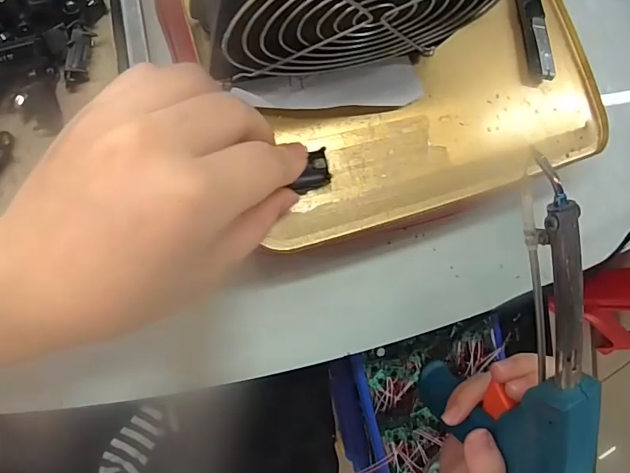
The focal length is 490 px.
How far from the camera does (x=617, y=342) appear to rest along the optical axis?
1.217m

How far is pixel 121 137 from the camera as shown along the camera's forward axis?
12.5cm

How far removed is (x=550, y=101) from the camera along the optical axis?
0.261 m

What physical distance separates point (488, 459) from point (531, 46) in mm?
230

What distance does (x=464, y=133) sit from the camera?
9.58 inches

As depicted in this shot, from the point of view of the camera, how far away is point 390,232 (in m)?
0.296

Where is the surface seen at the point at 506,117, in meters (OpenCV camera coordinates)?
(0.108, -0.061, 0.250)

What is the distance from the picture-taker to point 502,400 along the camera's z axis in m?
0.242

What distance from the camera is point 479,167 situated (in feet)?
0.798

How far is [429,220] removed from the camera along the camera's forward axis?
0.305 meters

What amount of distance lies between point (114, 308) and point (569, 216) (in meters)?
0.170

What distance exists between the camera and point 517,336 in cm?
116.4

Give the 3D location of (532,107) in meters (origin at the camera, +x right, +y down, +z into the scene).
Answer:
(0.129, -0.068, 0.256)

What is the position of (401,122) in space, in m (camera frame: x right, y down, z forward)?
(0.044, -0.054, 0.234)
